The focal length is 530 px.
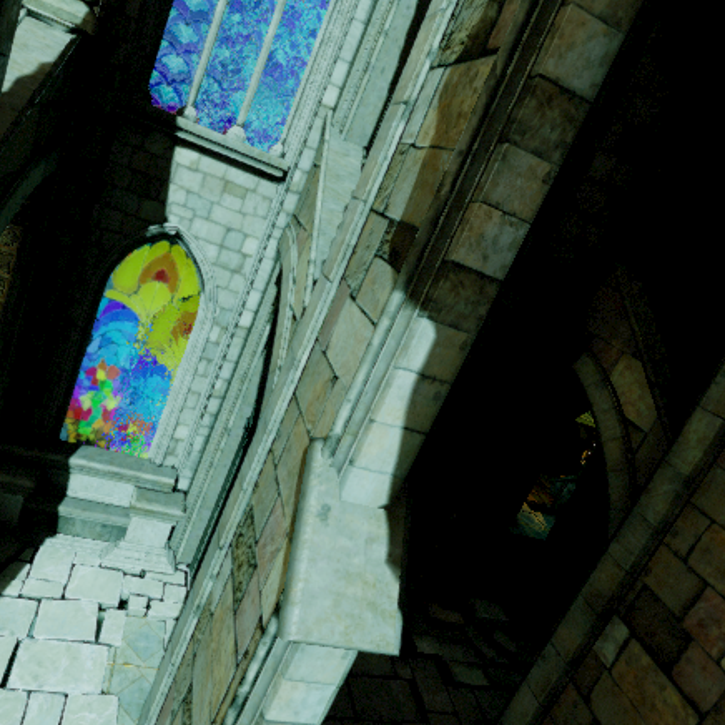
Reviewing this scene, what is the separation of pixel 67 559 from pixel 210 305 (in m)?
5.14

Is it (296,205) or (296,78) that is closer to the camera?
(296,205)

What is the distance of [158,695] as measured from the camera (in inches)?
277

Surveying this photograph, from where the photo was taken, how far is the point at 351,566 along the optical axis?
4132 millimetres

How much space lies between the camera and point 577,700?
8671mm

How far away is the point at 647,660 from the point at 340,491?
6148 millimetres

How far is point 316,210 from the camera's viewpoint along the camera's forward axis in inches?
272

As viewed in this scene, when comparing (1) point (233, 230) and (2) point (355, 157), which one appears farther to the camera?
(1) point (233, 230)

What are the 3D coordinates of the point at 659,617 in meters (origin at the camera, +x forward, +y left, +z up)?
(7.88, -3.94, -3.36)

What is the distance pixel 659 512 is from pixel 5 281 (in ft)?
33.0

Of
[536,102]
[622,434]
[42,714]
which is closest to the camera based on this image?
[536,102]

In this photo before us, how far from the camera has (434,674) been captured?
35.9ft

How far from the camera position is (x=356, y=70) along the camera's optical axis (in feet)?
25.2

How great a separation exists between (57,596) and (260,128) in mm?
13380

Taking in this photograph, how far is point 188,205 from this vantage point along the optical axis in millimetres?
8269

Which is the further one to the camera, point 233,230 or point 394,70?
point 233,230

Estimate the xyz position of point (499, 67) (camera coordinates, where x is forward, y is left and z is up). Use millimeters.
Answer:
(3335, -877, 1917)

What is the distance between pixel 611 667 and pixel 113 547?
27.1ft

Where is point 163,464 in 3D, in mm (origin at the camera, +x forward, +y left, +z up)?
(10126, 3826, -1899)

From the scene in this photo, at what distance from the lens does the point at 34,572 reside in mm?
8869

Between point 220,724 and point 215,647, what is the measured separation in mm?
838

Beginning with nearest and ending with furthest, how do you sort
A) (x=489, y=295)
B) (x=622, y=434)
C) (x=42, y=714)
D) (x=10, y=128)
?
(x=489, y=295) < (x=10, y=128) < (x=42, y=714) < (x=622, y=434)

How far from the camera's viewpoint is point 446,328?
12.6 ft
